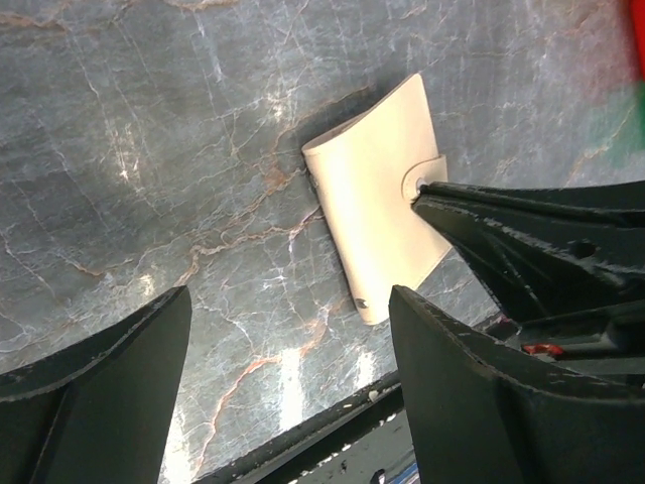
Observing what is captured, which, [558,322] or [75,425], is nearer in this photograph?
[75,425]

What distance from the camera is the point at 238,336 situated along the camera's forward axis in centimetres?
19.4

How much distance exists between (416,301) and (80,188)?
0.112 m

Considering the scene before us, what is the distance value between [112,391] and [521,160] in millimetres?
320

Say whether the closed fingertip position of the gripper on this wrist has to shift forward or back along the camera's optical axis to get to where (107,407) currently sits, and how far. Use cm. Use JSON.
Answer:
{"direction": "back", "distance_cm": 6.9}

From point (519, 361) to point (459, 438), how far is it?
2.0 cm

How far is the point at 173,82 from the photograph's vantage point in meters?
0.149

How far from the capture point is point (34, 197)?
0.129 m

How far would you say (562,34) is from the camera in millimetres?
321

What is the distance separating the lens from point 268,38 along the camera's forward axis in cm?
16.9

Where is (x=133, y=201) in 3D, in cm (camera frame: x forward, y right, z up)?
(15.0, -6.7, 1.4)

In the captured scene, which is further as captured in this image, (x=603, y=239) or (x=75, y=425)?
(x=603, y=239)

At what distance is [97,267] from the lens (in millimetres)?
147

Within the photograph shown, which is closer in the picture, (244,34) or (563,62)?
(244,34)

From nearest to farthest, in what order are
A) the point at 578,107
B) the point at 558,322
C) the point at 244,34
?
the point at 244,34 < the point at 558,322 < the point at 578,107

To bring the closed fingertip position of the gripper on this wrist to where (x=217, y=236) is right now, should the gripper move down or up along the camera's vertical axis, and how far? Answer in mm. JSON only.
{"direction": "up", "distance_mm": 21}

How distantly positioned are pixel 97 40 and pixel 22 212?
58 millimetres

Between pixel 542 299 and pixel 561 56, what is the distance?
21.9 centimetres

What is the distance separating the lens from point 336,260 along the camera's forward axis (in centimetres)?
22.4

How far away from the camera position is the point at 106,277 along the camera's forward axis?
0.149m

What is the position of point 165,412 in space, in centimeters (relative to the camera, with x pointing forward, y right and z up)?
(11.6, -4.3, -4.7)

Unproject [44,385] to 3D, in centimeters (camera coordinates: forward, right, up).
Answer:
(6.7, -4.5, -2.3)

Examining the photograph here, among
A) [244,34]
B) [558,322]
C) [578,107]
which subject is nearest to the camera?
[244,34]

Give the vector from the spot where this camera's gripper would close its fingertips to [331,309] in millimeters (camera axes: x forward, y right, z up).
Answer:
(81, 16, -16)

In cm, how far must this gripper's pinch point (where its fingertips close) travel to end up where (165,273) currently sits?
5.1

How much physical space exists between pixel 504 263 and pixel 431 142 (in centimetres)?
7.0

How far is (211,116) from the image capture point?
161mm
